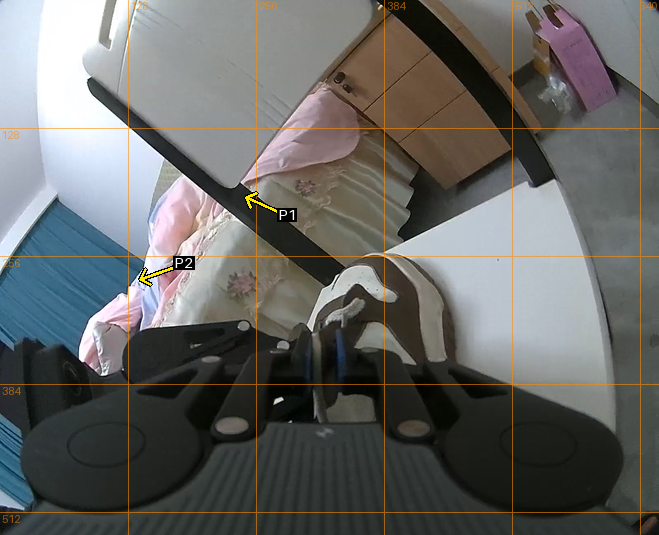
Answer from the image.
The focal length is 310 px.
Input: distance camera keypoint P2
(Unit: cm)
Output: about 101.9 cm
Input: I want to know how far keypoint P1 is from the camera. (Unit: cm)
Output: about 39.8 cm
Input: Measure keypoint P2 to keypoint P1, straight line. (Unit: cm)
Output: about 86.7 cm
